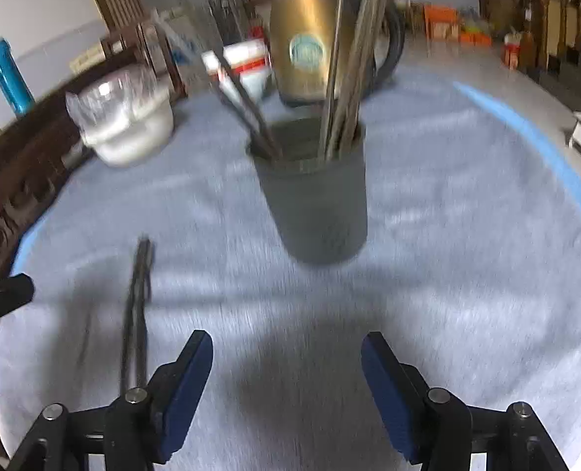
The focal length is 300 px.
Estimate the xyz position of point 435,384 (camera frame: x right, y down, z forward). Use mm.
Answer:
(93, 93, 160)

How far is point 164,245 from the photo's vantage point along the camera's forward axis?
306 mm

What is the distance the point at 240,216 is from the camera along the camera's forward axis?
0.308m

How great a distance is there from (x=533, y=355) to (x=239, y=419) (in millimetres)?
210

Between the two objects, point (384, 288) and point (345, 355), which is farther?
point (384, 288)

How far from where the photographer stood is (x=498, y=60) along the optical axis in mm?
2235

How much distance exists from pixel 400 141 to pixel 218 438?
35.7 cm

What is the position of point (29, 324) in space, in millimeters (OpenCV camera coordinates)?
(-338, 108, 271)

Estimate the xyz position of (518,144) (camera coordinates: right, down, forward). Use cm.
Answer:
(27.8, -11.6, 28.1)

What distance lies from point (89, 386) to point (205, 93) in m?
0.650

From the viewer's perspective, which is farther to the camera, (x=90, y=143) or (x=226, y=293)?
(x=90, y=143)

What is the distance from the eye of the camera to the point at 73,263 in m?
0.329

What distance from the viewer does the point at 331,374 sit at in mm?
182

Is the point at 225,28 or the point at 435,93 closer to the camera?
the point at 435,93

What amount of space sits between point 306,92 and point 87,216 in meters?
0.384

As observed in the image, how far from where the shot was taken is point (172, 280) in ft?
0.880

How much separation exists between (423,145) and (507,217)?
0.139m

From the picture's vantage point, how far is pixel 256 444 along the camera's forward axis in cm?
15.9

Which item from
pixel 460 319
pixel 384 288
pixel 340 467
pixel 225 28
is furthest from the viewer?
pixel 225 28

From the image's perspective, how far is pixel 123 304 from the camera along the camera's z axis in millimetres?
261

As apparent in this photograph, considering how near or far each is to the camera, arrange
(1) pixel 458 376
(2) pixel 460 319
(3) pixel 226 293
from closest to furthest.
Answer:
(1) pixel 458 376, (2) pixel 460 319, (3) pixel 226 293

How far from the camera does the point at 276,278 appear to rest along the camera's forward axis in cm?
24.5
